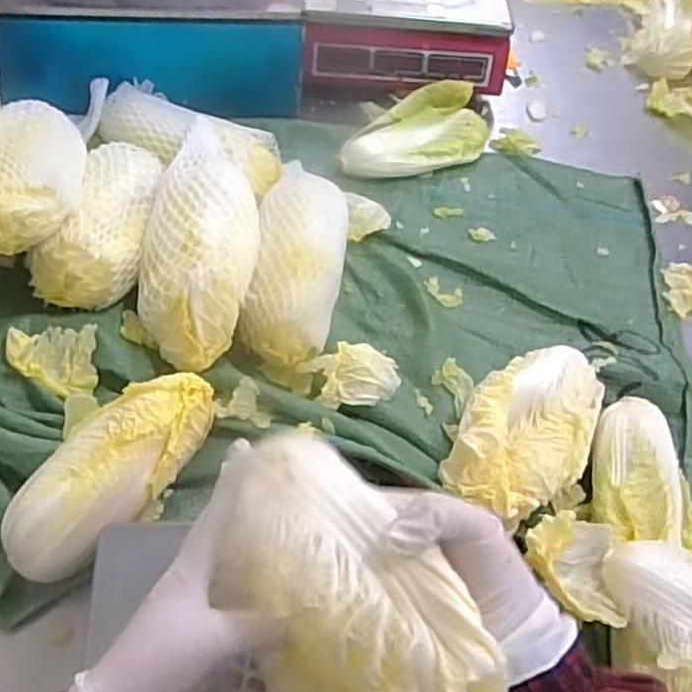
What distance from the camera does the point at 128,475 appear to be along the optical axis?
0.55 meters

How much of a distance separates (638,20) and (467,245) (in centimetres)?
67.2

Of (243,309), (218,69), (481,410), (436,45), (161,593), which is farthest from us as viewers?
(436,45)

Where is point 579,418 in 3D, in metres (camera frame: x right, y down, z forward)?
(0.205, 0.063, 0.621)

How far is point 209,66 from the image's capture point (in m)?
0.85

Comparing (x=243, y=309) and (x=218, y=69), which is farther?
(x=218, y=69)

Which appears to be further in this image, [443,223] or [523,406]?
[443,223]

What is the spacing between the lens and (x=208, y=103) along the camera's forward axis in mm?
876

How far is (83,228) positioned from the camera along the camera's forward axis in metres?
0.65

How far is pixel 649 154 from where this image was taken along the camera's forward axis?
3.272 ft

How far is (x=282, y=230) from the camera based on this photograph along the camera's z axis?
705 mm

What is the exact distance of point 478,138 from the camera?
935 millimetres

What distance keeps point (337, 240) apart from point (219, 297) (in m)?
0.15

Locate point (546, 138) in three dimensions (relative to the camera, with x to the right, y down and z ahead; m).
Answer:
(0.283, -0.293, 0.996)

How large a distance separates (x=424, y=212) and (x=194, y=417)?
424 millimetres

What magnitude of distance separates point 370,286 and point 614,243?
0.32m

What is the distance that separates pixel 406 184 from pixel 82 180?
408 mm

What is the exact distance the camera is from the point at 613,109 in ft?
3.46

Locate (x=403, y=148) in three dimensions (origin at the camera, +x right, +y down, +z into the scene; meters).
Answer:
(0.073, -0.254, 0.897)

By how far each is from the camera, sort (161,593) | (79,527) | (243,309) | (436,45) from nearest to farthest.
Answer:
(161,593)
(79,527)
(243,309)
(436,45)

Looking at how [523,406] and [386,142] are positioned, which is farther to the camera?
[386,142]

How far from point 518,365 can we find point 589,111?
57.5 centimetres

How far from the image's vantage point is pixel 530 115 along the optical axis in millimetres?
1031
